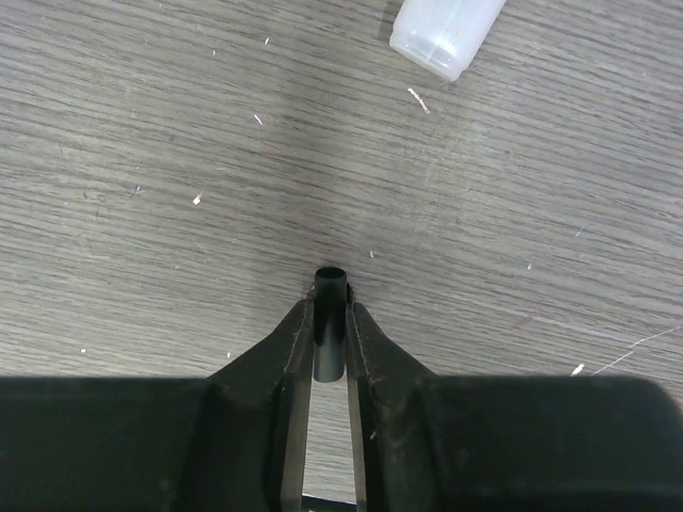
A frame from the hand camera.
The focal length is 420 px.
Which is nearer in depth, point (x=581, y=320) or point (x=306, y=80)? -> point (x=306, y=80)
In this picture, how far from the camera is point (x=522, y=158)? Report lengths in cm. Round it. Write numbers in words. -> thirteen centimetres
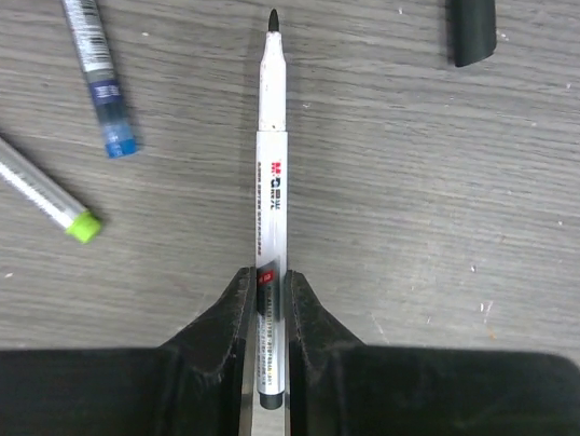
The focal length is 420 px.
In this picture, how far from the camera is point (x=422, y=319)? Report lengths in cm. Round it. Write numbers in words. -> seventeen centimetres
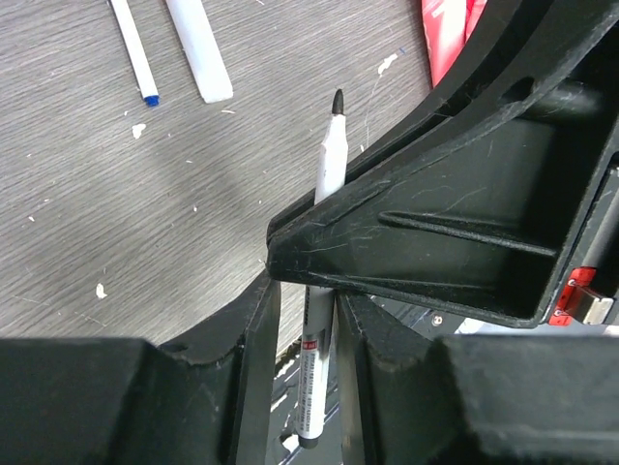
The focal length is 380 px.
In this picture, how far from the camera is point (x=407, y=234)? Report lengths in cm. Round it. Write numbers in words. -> eleven centimetres
